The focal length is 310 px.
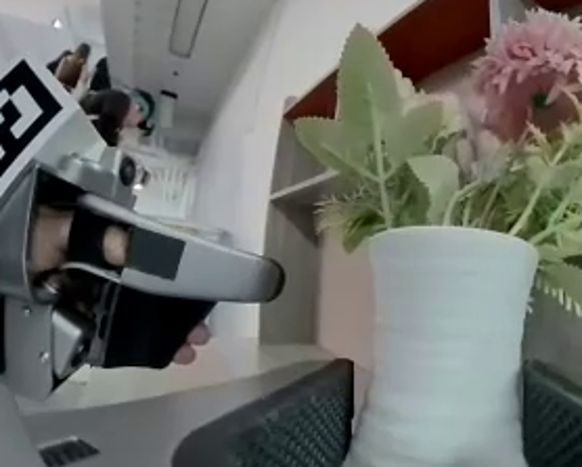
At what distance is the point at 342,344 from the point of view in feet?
2.020

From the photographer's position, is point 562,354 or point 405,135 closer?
point 405,135

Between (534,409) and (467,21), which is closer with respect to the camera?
(534,409)

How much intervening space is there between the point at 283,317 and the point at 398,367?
63.9 cm

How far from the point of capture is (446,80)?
433mm

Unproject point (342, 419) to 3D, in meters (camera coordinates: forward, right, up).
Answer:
(0.093, 0.012, -0.057)

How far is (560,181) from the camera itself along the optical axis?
2.77 inches

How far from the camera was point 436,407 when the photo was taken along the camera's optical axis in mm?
72

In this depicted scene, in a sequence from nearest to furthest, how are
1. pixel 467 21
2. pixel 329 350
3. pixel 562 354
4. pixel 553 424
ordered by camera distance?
pixel 553 424 < pixel 562 354 < pixel 467 21 < pixel 329 350

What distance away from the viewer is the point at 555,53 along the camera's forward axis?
0.217 feet

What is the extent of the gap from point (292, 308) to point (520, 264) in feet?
2.155

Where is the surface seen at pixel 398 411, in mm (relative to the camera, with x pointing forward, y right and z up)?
(78, 25, -49)

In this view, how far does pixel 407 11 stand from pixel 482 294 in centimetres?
45.2

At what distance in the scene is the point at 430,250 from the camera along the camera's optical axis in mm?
76

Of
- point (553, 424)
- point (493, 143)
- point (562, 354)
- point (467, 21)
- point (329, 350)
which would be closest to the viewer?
point (553, 424)

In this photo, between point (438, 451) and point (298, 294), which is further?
point (298, 294)

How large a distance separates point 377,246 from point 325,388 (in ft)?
0.141

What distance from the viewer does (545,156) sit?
0.072 m

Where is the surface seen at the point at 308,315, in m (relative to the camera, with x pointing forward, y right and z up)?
(0.711, 0.033, -0.178)

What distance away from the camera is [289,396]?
77 millimetres

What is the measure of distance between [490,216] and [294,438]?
8.4cm

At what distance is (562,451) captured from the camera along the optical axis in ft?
0.162

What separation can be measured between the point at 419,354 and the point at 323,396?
2.9 cm
